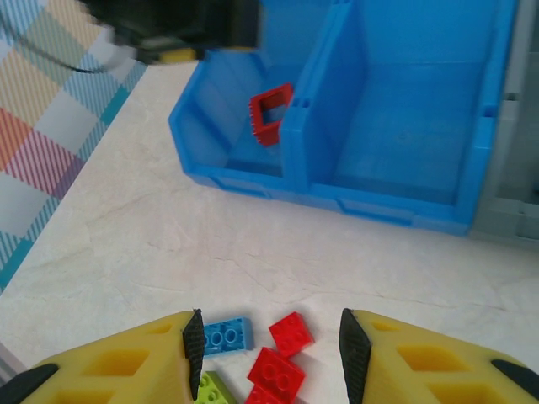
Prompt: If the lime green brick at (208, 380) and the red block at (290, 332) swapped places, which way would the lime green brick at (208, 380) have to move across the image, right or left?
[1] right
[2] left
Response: [1]

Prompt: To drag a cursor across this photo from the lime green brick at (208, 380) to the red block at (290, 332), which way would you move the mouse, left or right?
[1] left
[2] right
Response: [2]

